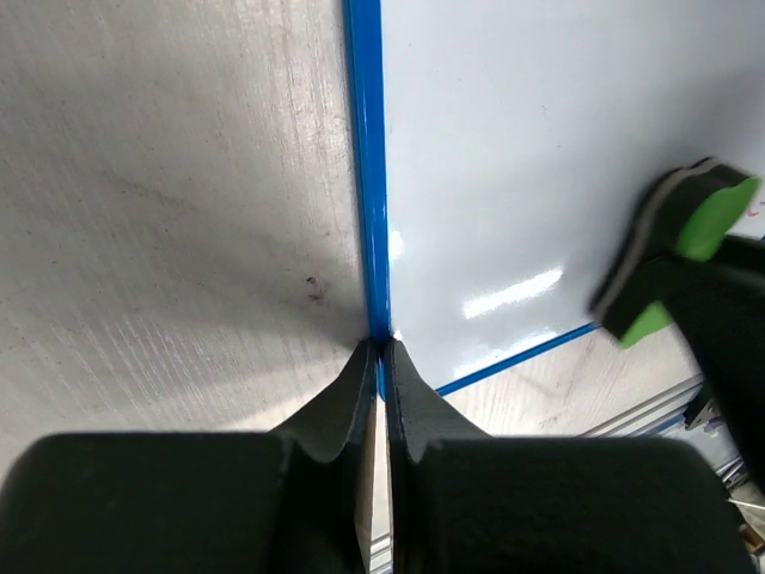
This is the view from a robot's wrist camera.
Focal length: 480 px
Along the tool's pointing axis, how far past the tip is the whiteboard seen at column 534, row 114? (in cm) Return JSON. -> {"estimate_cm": 3.2}
